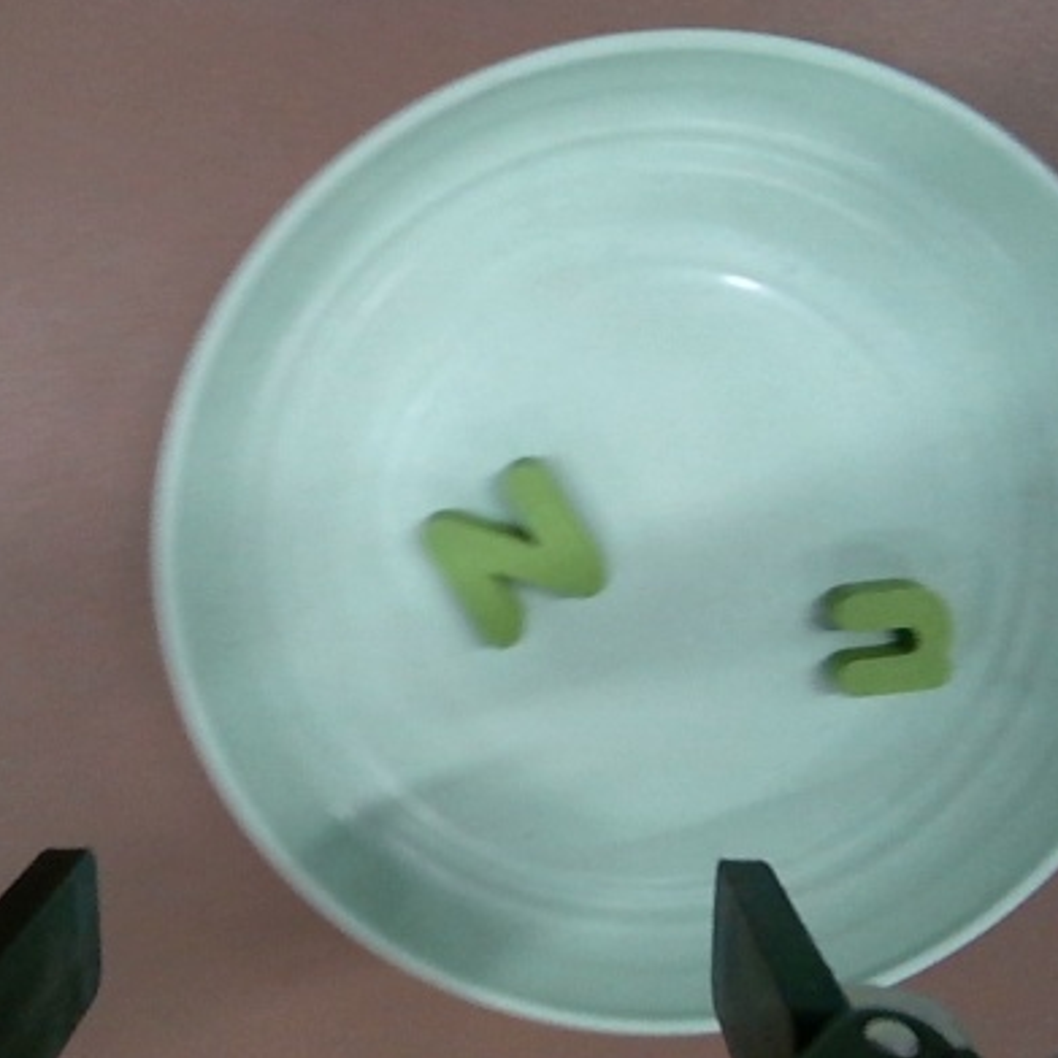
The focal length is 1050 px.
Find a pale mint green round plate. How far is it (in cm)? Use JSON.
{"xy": [185, 529], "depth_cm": 20.6}
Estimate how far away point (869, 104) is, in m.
0.185
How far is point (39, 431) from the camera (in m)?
0.230
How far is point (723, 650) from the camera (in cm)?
22.7
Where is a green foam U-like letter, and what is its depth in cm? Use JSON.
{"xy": [929, 639], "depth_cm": 21.6}
